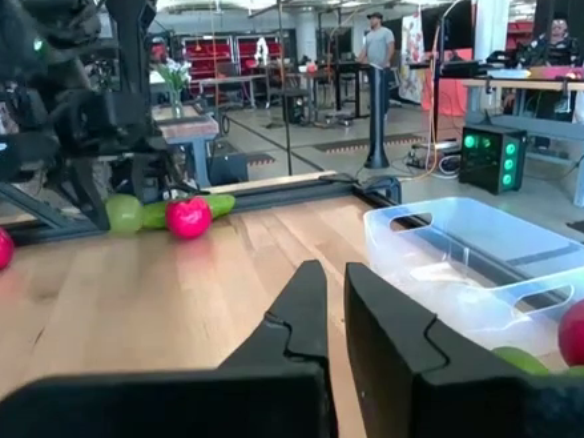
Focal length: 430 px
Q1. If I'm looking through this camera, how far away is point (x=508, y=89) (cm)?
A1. Approximately 348.5 centimeters.

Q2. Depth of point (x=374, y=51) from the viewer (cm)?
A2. Around 398.0 centimeters.

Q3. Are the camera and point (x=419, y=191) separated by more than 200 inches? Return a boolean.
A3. False

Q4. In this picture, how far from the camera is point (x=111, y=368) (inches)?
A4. 15.0 inches or so.

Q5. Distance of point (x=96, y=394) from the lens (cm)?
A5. 3.5 centimeters or so.

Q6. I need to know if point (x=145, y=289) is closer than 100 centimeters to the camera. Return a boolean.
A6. True

